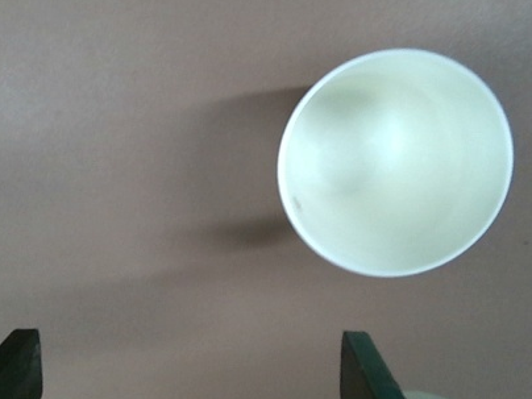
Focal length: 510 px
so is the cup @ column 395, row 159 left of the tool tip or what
No

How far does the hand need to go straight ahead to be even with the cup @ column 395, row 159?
~8.9 centimetres

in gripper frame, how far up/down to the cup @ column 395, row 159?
Up: 5.8 centimetres

